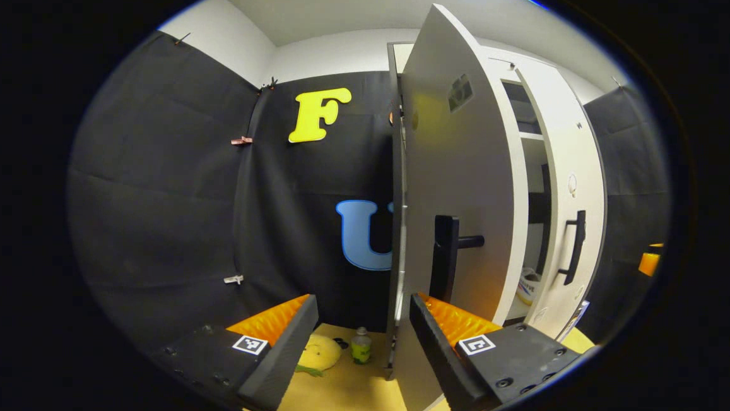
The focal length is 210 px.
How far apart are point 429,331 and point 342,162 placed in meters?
0.80

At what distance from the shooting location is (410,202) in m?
0.35

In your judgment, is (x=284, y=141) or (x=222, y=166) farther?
(x=284, y=141)

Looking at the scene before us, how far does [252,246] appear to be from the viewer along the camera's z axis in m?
0.81

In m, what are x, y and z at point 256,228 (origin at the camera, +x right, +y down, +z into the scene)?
(-0.494, 0.123, 0.821)

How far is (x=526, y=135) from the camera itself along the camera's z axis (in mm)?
314

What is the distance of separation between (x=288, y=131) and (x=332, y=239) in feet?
2.01

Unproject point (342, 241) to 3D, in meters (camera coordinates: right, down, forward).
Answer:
(-0.090, 0.168, 0.813)

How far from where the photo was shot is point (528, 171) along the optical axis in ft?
1.65

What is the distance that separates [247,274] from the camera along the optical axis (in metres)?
0.78

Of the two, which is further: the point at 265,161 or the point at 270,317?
the point at 265,161

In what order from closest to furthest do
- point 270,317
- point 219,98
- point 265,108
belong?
point 270,317, point 219,98, point 265,108

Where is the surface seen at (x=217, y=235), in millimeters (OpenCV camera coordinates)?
(-621, 150, 681)

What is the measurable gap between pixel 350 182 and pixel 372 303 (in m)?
0.60

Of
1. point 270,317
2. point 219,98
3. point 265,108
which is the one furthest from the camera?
point 265,108

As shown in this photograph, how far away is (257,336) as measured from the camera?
0.07 metres

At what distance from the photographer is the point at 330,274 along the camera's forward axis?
813mm

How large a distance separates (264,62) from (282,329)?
1584mm

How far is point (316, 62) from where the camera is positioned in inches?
35.45

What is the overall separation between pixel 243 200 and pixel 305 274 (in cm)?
47.1

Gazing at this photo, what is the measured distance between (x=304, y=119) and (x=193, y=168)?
57.0cm

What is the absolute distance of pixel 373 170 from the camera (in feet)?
2.65

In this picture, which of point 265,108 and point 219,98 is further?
point 265,108
